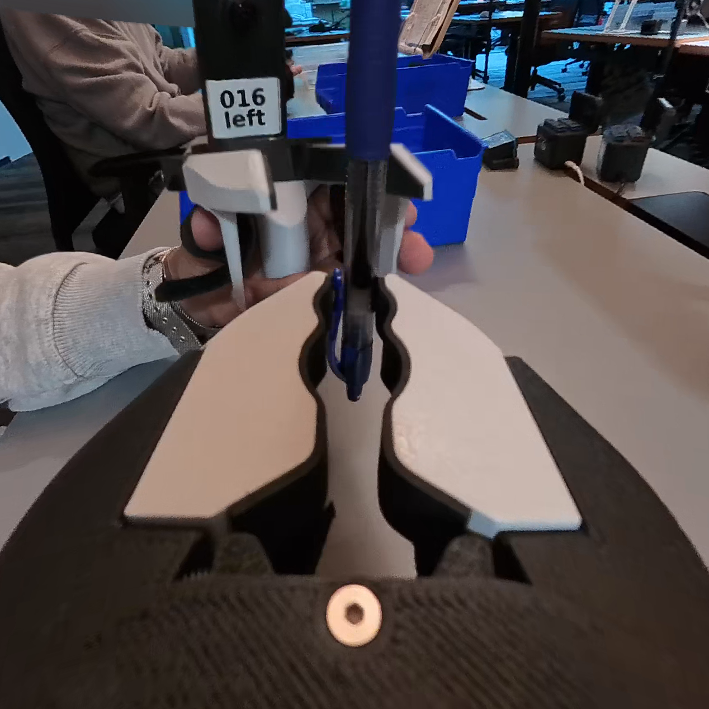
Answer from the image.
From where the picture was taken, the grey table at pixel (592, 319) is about 35.3 cm away.
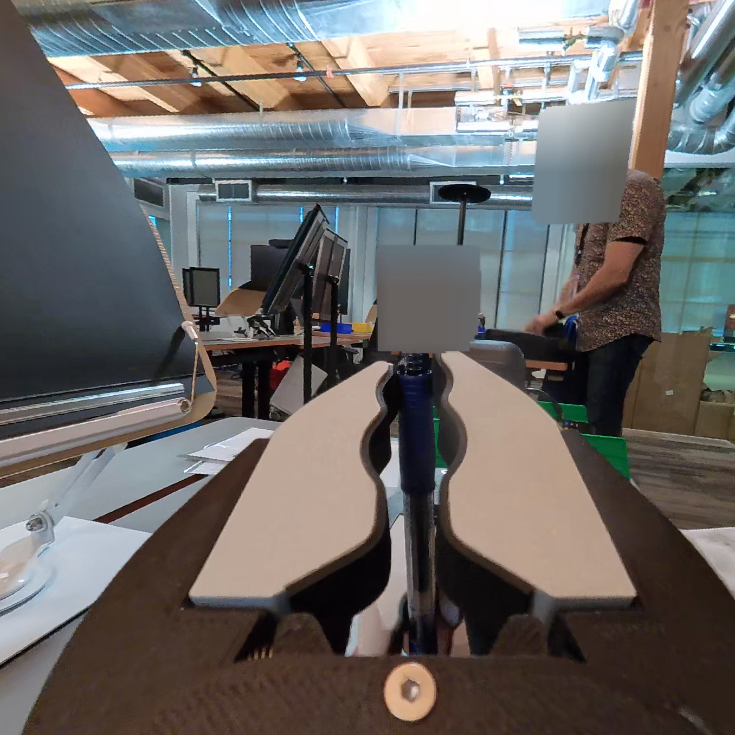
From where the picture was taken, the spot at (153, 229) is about 46.0 cm away.
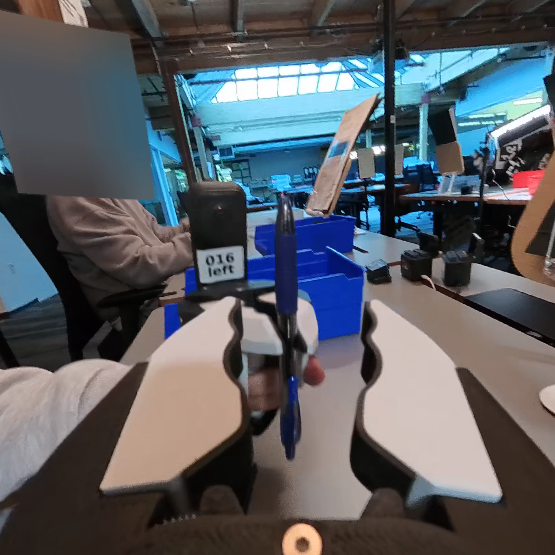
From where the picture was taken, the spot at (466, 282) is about 61.5 cm away.
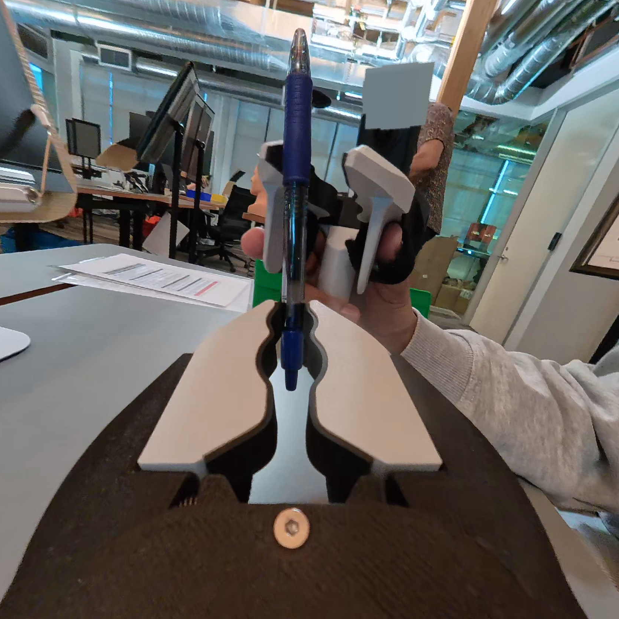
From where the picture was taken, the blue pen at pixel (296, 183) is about 11.9 cm away.
